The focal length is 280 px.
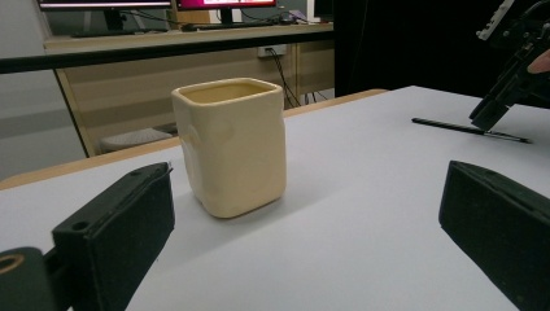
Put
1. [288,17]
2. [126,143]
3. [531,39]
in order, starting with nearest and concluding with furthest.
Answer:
[531,39], [126,143], [288,17]

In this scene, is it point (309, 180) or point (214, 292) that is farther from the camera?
point (309, 180)

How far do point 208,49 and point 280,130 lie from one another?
1.001 m

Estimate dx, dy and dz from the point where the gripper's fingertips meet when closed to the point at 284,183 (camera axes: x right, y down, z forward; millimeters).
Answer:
(-1, 20, 161)

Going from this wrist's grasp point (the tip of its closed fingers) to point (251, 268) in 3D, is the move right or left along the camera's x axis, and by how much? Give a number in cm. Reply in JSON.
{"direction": "left", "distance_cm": 2.8}

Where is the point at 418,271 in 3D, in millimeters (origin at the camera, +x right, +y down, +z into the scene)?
(100, 81, 196)

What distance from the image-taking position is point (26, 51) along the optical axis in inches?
40.33

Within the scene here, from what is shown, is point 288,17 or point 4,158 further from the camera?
point 288,17

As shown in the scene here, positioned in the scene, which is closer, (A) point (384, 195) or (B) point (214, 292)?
(B) point (214, 292)

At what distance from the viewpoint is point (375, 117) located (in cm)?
49.2

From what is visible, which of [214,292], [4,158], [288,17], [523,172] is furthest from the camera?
[288,17]

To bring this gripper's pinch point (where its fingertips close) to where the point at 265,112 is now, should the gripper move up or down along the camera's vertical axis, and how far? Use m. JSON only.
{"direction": "up", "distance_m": 0.043}

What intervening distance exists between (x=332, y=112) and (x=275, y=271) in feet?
1.253

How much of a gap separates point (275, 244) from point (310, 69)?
170.7 centimetres

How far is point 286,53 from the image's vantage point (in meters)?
1.655

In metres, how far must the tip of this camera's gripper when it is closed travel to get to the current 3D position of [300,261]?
0.120

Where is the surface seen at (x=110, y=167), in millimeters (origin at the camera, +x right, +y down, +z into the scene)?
(-218, 16, 370)

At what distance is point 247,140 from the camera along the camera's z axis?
0.230 m

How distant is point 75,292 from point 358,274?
17.9 centimetres

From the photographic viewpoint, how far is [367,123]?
1.535 ft

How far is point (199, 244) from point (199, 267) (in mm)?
25

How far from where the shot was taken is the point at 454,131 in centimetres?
42.1

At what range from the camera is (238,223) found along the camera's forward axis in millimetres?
252

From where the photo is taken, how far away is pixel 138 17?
1.843 metres

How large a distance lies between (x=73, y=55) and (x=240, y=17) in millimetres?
1262

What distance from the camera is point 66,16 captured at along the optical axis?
1664mm

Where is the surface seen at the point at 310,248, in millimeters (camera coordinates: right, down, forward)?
(28, 73, 221)
